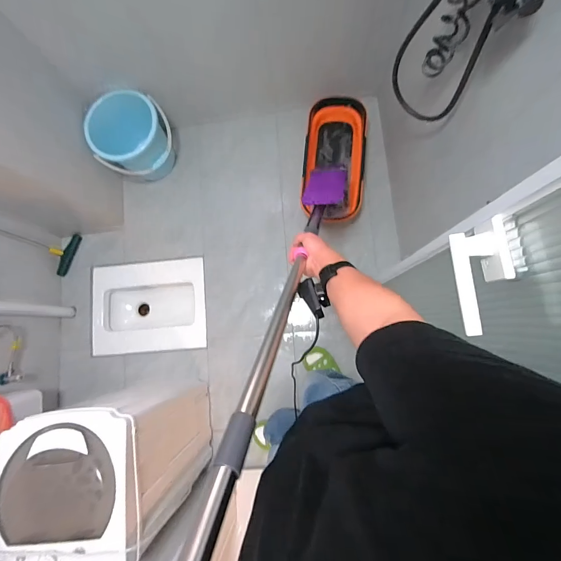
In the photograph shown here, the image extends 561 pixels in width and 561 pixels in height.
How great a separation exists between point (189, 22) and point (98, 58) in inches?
14.61

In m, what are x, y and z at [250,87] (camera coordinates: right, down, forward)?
(-0.119, -0.763, 1.229)

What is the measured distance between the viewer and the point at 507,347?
15.70 inches

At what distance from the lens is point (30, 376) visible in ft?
4.169

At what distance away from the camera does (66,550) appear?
0.708m

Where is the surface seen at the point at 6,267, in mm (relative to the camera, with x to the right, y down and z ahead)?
(-1044, -48, 1184)

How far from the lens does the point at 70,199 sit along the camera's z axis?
1405 millimetres

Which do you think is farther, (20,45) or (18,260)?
(18,260)

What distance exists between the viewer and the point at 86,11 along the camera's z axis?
3.466 ft

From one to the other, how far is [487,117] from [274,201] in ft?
2.767

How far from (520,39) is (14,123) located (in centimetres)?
157.8

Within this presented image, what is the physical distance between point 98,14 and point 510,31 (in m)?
1.249

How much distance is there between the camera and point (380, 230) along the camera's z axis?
136.3 cm

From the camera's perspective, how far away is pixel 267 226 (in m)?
1.393

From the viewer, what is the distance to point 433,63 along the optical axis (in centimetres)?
74.0

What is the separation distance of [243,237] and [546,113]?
1095mm

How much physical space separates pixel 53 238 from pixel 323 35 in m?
1.397

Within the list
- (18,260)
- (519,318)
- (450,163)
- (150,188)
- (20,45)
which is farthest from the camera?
(150,188)

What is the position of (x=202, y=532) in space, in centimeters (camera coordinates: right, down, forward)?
(-6.3, 20.3, 25.0)

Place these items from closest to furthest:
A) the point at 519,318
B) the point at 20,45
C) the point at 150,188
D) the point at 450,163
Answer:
the point at 519,318 → the point at 450,163 → the point at 20,45 → the point at 150,188

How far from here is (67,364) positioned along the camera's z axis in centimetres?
144.7

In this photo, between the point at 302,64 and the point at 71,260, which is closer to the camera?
the point at 302,64

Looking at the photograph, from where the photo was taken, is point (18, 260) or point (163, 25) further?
point (18, 260)
